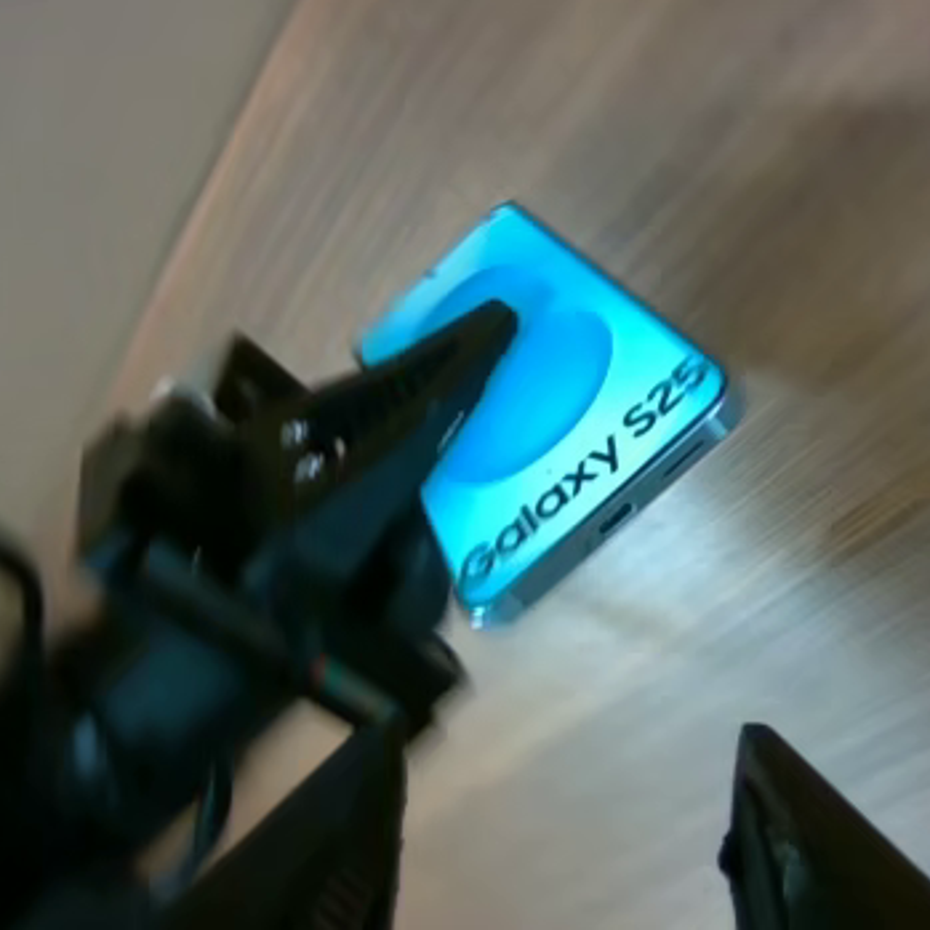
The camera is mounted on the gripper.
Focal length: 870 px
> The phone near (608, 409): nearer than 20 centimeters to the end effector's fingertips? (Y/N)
Y
